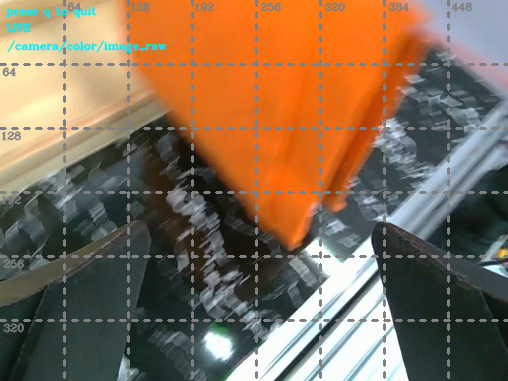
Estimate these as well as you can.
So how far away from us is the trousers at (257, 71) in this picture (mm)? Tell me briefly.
Approximately 267 mm.

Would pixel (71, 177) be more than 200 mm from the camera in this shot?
Yes.

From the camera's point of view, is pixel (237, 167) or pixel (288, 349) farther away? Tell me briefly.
Pixel (288, 349).

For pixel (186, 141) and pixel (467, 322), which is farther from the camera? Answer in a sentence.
It would be pixel (186, 141).

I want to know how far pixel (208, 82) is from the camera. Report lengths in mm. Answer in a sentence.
The depth is 316 mm.

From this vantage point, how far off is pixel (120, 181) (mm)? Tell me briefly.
465 mm or so.

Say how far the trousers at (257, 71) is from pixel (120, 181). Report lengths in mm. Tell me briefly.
approx 265 mm

